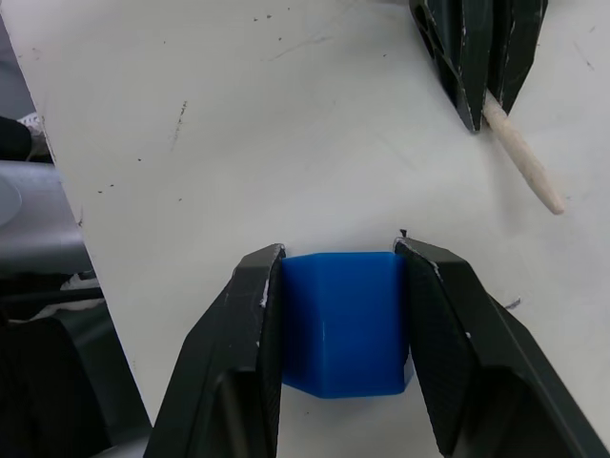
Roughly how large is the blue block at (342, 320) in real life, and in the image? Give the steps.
Physical size ≈ 2.9 cm
Edge pixels: (341, 254), (345, 396)
Apparent size = √((345 − 341)² + (396 − 254)²) = 142 px
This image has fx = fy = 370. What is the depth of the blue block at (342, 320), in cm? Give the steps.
Distance from the camera = focal length × physical size / apparent size = 370 × 2.9 / 142 = 7.6 cm
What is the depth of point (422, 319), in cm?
7.7
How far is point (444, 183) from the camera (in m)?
0.11
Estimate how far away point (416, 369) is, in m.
0.08
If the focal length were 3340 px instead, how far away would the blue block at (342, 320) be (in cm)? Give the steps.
Distance from the camera = focal length × physical size / apparent size = 3340 × 2.9 / 142 = 68.2 cm
